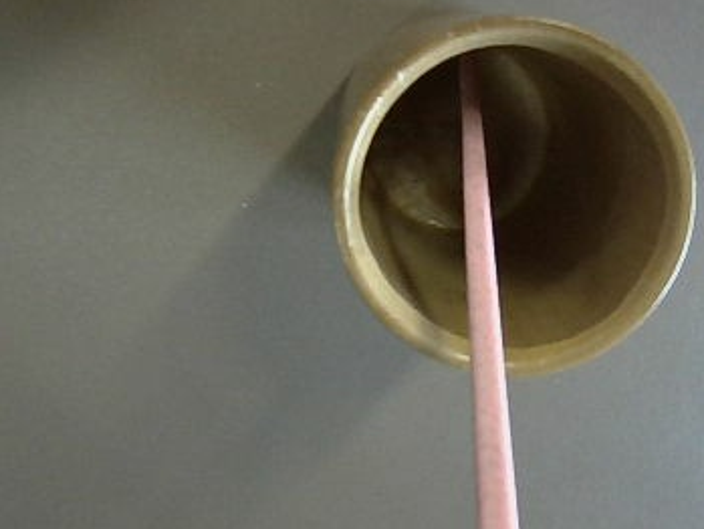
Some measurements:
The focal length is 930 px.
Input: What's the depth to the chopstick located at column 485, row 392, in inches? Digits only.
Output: 6.7
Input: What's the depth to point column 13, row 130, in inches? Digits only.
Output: 13.0
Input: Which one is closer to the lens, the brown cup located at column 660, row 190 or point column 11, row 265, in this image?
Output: brown cup located at column 660, row 190
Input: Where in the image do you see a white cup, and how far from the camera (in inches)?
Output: not visible
